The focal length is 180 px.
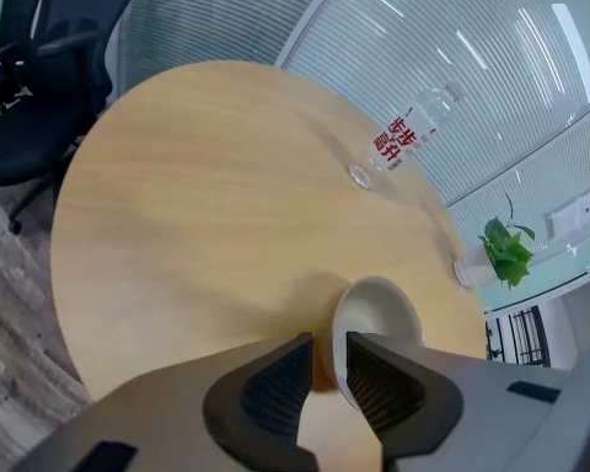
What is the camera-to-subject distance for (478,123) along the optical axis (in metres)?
0.476

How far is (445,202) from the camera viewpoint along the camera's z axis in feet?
2.585

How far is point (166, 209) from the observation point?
0.151 metres

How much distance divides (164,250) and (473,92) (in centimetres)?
100.4

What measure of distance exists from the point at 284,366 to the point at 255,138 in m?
0.266

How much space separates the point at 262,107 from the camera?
0.976 feet

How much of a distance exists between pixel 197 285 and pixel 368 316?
14.7 cm

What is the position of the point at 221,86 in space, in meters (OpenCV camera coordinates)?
(-0.138, -0.262, 0.277)

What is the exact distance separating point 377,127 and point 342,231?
0.629m

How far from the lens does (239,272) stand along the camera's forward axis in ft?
0.513

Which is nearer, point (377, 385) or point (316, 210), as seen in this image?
point (377, 385)

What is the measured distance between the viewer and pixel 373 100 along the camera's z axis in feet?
2.002

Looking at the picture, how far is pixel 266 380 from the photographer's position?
0.212 feet

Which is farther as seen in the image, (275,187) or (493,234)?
(493,234)

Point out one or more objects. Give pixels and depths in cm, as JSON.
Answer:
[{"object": "bowl", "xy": [380, 312], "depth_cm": 15.1}]

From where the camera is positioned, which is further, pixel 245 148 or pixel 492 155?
pixel 492 155

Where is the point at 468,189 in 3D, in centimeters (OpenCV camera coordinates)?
(87.6, -25.0, 68.6)

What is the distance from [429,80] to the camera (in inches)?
18.40
